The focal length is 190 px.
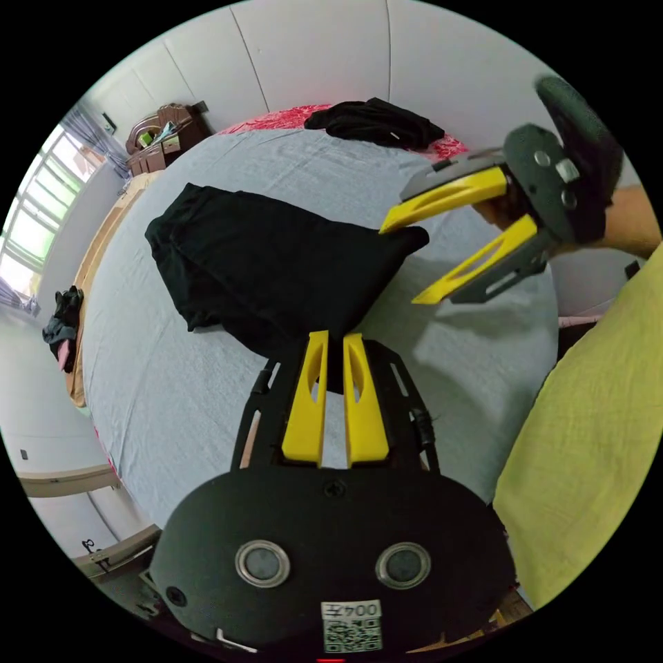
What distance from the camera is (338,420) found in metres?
0.224

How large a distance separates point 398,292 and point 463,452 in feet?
0.767

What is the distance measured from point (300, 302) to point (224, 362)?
14.2cm

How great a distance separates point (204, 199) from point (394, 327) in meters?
0.460

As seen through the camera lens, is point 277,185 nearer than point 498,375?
No

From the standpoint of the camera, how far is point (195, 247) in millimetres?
273

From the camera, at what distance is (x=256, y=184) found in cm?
31.4

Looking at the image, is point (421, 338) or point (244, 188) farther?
point (244, 188)

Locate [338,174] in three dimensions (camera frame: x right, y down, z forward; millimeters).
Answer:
(7, -315, 296)

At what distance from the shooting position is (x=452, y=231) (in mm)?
252

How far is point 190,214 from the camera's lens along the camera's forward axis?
0.289m

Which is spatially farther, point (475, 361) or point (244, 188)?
point (244, 188)

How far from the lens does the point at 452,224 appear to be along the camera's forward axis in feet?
0.834

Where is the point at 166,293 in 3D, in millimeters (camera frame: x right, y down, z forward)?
(-332, -87, 287)

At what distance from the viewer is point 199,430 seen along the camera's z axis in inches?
9.22

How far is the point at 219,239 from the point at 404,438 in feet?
1.203

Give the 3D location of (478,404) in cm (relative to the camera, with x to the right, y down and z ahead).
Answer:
(19.1, 8.8, 20.7)

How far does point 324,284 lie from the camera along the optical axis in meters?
0.232

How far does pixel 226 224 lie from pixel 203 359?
233 mm

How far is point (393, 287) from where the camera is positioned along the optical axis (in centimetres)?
24.6

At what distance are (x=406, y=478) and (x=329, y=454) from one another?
0.199m
